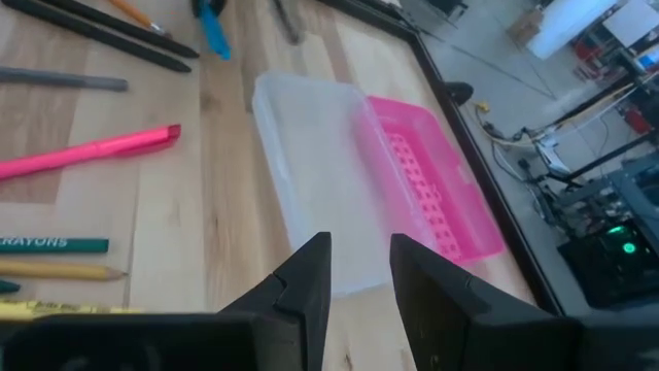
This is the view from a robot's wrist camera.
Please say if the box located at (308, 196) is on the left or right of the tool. left
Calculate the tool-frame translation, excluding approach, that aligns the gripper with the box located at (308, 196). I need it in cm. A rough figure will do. 3 to the left, 6 down
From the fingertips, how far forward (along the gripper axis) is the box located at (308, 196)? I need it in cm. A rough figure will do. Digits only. 19
